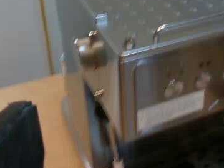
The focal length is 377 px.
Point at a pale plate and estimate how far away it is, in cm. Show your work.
Location: (170, 116)
Edge pixels: (137, 122), (203, 101)
Size in the image = sqrt((203 - 137)**2 + (122 - 101)**2) = 69 px
Actual size ~ 6.5 cm
Depth = focal length * actual size / size in the image = 377 * 6.5 / 69 = 35.5 cm
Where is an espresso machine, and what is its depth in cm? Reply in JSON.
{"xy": [188, 68], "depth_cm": 31.8}
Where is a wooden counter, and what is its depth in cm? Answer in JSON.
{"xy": [1, 96], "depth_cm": 71.7}
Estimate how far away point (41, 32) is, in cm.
121.8
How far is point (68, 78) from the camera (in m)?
0.534
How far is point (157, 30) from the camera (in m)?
0.303
